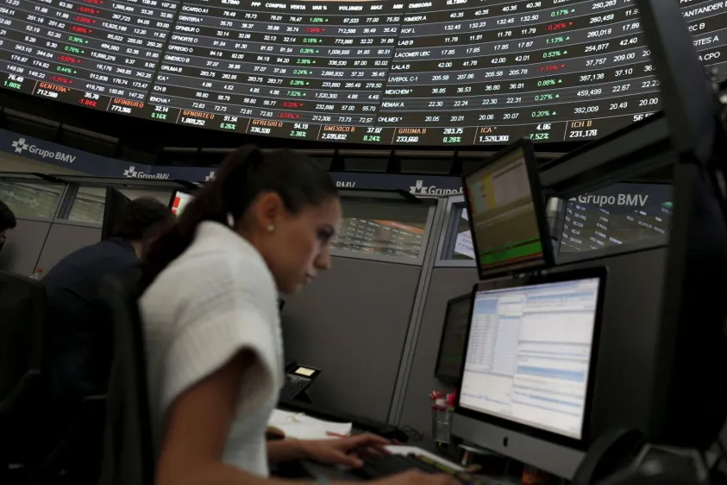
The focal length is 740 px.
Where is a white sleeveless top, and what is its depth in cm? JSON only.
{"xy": [214, 334], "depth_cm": 132.2}
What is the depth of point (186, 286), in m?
1.392
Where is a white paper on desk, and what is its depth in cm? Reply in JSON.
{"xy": [307, 426], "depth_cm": 232.5}
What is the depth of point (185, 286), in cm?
139.3
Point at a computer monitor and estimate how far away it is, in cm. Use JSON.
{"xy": [533, 368], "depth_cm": 190.4}
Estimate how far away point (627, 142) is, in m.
2.132
